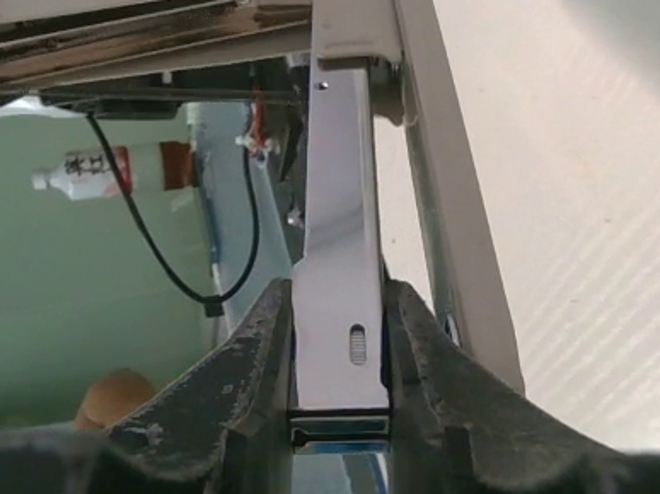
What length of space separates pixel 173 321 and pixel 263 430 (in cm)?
192.8

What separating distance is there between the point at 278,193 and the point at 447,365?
1.543ft

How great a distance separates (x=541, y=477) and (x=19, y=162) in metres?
1.127

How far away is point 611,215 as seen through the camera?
0.650 feet

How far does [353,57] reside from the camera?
17.7 centimetres

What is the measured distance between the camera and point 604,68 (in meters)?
0.192

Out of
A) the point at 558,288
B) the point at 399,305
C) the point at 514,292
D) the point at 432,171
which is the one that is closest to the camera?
the point at 399,305

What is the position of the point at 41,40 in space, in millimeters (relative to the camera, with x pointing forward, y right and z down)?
(205, -81, -58)

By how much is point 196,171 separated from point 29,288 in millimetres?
967

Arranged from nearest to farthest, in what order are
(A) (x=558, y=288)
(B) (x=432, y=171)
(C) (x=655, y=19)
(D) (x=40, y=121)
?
(B) (x=432, y=171) < (C) (x=655, y=19) < (A) (x=558, y=288) < (D) (x=40, y=121)

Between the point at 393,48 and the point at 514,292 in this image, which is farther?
the point at 514,292

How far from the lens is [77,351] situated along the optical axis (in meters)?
1.932

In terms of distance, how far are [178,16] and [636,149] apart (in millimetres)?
132

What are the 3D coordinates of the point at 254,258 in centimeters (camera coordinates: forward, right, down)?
(68.7, -6.9, 1.0)

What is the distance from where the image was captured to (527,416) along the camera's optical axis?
0.081m

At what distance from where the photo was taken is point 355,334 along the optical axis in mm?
115

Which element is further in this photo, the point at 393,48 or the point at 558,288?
the point at 558,288

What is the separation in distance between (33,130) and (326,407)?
1055 millimetres

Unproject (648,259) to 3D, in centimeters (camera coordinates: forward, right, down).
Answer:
(18.7, 8.2, 0.3)

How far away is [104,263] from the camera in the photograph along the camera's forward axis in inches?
71.31

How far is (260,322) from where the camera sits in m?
0.114

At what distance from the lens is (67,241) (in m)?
1.751

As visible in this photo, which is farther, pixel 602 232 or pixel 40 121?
pixel 40 121
